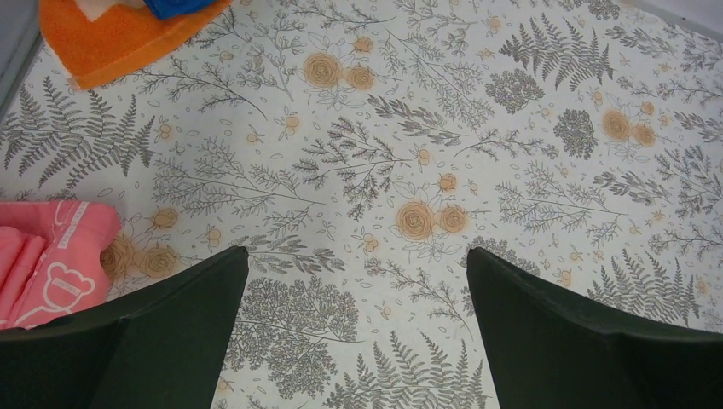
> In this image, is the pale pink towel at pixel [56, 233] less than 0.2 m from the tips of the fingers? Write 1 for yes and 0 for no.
0
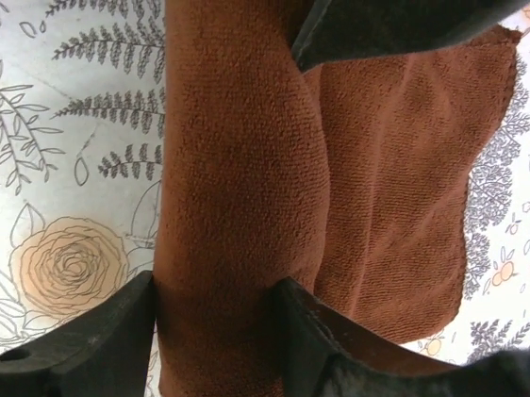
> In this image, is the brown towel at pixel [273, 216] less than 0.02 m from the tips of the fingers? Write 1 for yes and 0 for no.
0
